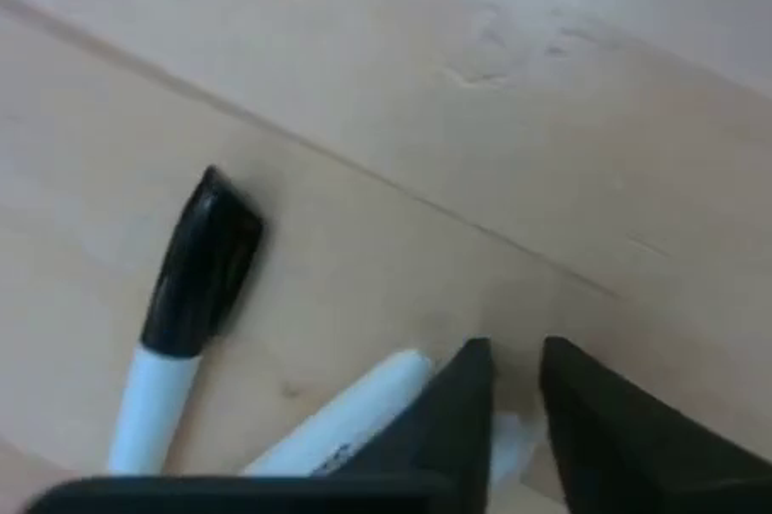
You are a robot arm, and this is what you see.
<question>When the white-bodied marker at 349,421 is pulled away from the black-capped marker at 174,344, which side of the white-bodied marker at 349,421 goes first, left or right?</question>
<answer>Right</answer>
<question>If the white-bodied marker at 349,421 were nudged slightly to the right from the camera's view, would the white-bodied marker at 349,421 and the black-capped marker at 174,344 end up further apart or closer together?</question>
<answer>Further apart</answer>
